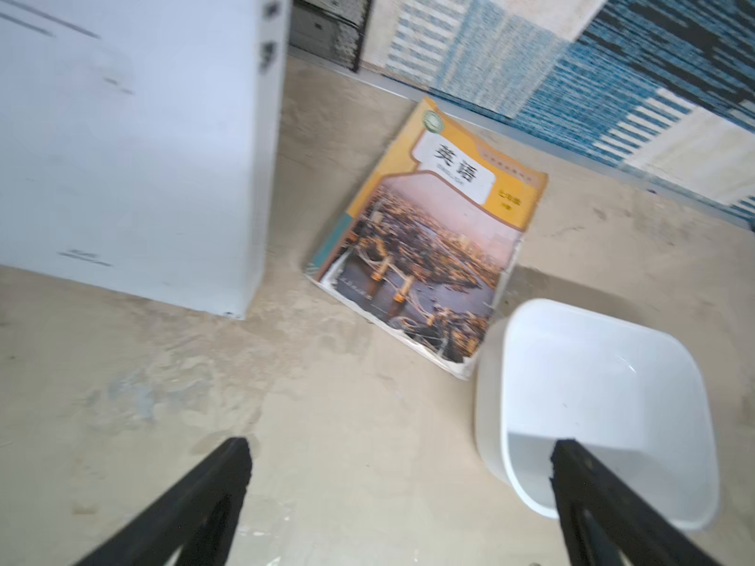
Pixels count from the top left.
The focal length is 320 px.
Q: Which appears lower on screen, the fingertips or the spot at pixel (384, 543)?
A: the spot at pixel (384, 543)
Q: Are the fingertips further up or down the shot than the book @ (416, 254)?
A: down
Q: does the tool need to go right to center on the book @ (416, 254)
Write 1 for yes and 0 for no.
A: 1
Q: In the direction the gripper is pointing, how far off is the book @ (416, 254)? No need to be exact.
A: 9 in
